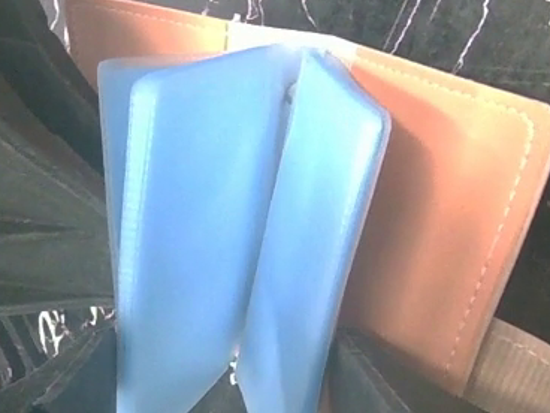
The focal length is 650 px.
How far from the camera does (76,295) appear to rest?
176 millimetres

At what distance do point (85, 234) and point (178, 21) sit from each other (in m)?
0.061

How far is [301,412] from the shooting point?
136 millimetres

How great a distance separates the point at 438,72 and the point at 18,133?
3.63 inches

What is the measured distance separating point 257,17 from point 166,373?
0.104 meters

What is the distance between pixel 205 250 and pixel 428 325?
1.93 inches

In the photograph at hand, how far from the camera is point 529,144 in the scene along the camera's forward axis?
11.3 cm

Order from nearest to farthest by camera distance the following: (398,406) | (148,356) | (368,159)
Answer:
1. (398,406)
2. (368,159)
3. (148,356)

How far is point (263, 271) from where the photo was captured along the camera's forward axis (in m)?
0.152

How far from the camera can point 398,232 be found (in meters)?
0.135

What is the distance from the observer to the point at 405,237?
0.134m

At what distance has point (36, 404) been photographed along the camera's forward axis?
0.295ft

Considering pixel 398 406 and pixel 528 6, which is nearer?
pixel 398 406

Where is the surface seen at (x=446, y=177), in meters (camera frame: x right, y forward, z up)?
(0.032, 0.126, 0.005)

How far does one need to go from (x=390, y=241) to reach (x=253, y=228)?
32 millimetres

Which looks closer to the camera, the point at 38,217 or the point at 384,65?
the point at 384,65

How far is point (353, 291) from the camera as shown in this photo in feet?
0.476

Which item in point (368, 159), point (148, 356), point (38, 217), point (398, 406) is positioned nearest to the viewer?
point (398, 406)

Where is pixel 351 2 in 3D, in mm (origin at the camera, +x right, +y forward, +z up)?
(18, 164, 49)

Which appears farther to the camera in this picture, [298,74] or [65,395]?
[298,74]

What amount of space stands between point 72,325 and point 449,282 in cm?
24.5

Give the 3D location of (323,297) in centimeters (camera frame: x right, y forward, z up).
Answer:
(0.9, 12.7, -1.8)

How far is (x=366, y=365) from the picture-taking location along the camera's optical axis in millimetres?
110
